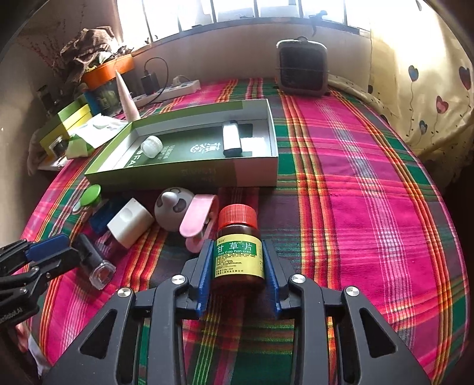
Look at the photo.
Operator: How much distance separates the camera from the small white round toy at 152,144? Use a full sentence.
Robot: The small white round toy at 152,144 appears at a camera distance of 8.6 in.
Operator: From the camera, how far is the pill bottle at 237,248? Use a full sentence.
Robot: The pill bottle at 237,248 appears at a camera distance of 3.9 in.
Operator: 0.6 in of clearance, enough for the pill bottle at 237,248? (Y/N)
Robot: N
